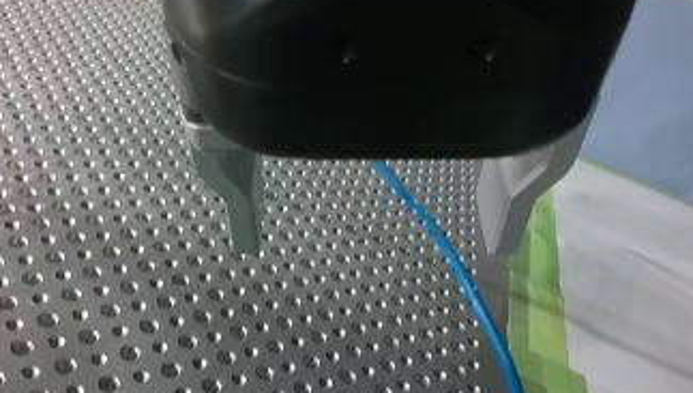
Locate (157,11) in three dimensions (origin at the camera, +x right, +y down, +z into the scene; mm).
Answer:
(-195, -191, 675)

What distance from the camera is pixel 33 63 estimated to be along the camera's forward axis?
0.489m

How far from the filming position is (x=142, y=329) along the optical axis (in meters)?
0.310

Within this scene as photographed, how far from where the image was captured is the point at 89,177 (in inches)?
15.55

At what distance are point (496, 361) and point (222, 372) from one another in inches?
6.66

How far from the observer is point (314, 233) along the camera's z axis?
1.408 feet

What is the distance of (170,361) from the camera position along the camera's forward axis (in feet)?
0.966

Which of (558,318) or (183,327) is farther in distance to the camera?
(558,318)

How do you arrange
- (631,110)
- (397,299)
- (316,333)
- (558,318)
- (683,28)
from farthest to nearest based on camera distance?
(683,28) > (631,110) > (558,318) > (397,299) > (316,333)

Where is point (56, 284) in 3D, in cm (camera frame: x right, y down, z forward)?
(-13.9, 4.2, 30.9)

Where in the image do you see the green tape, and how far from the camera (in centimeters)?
(548, 314), 45.2 centimeters

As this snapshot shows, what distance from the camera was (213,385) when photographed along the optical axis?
0.967 feet

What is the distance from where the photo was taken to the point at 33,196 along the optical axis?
0.358 meters

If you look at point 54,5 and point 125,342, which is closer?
point 125,342

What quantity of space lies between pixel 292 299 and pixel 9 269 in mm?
145

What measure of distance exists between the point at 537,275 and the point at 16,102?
1.276ft

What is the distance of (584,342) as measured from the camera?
0.442m
